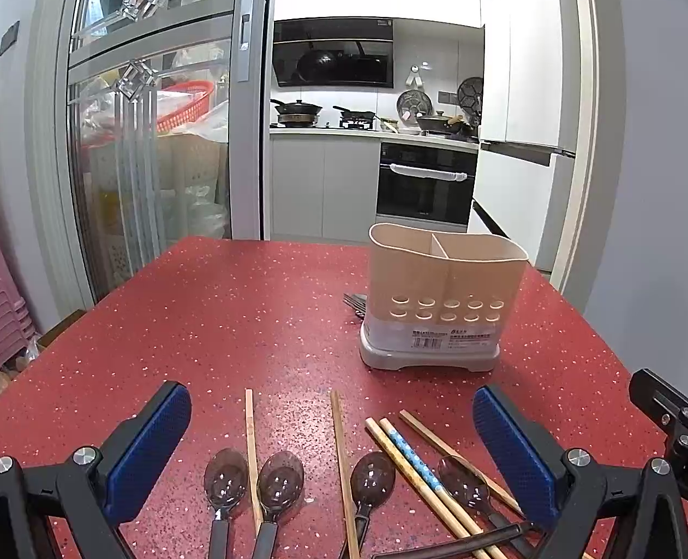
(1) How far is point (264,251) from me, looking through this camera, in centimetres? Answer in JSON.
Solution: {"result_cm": 63.3}
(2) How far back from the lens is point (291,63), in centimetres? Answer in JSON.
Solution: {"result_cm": 216.1}
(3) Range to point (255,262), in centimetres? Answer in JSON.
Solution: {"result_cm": 58.0}
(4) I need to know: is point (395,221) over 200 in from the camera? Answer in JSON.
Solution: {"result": false}
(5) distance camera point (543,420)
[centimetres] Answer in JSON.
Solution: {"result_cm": 26.8}
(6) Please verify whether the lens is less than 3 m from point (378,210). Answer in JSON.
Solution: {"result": true}
